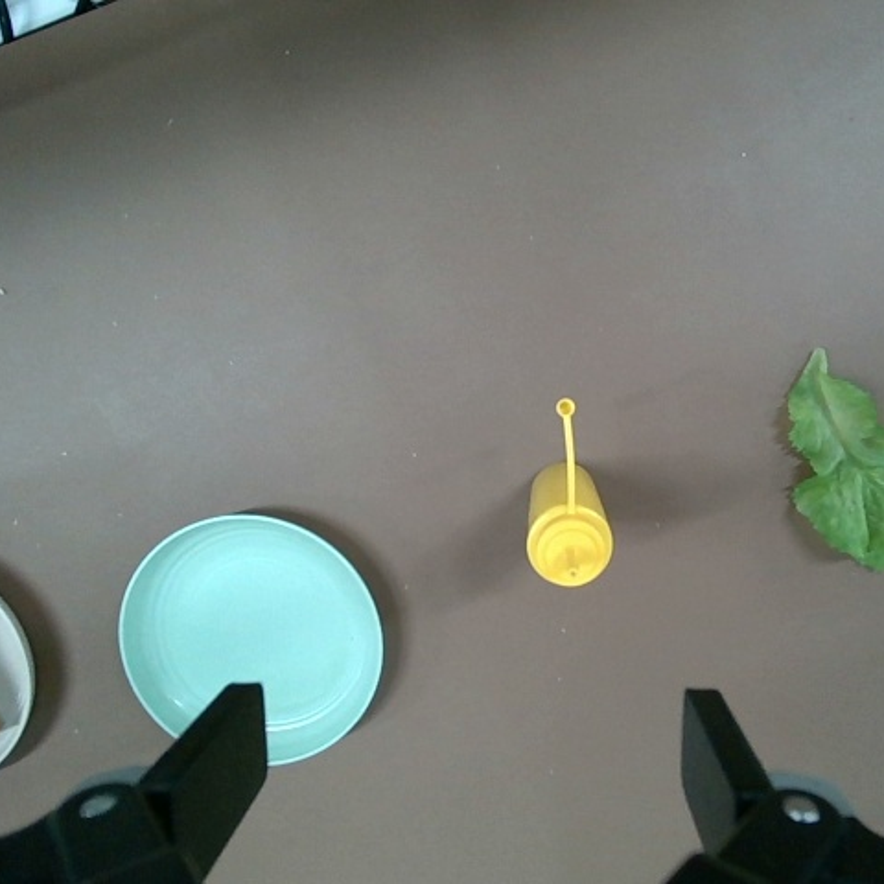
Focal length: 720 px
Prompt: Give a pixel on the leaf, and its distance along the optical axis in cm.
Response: (873, 483), 51.8 cm

